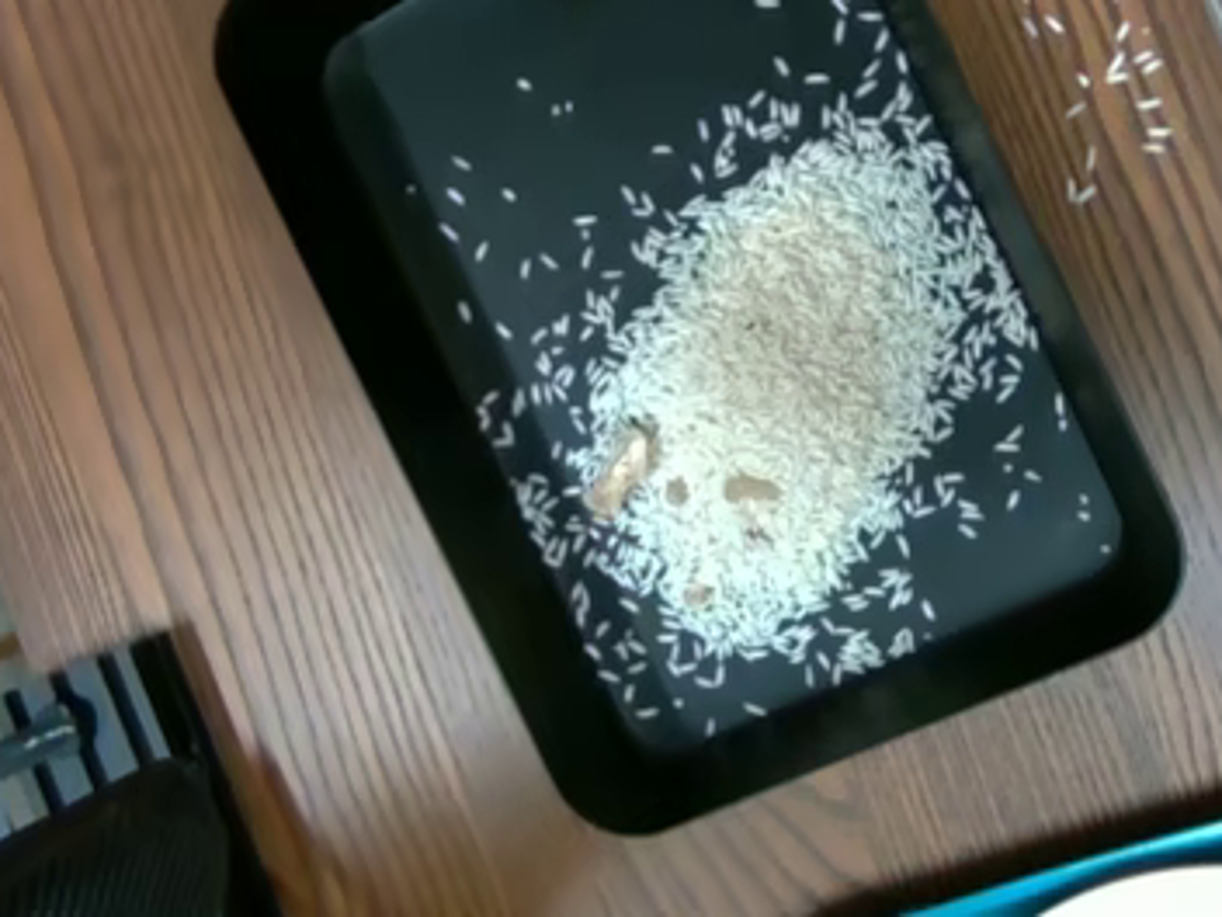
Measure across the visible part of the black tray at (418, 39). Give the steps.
Physical span ≈ 19.8 cm
Edges: (390, 432), (988, 145)
Span in the image = sqrt((988 - 390)^2 + (432 - 145)^2) = 663 px
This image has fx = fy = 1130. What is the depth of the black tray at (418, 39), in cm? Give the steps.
Distance from the camera = focal length * physical span / span in the image = 1130 * 19.8 / 663 = 33.7 cm
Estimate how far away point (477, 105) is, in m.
0.35
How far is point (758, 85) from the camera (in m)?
0.33
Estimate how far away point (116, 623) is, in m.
0.39
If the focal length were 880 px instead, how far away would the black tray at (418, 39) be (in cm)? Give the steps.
Distance from the camera = focal length * physical span / span in the image = 880 * 19.8 / 663 = 26.3 cm
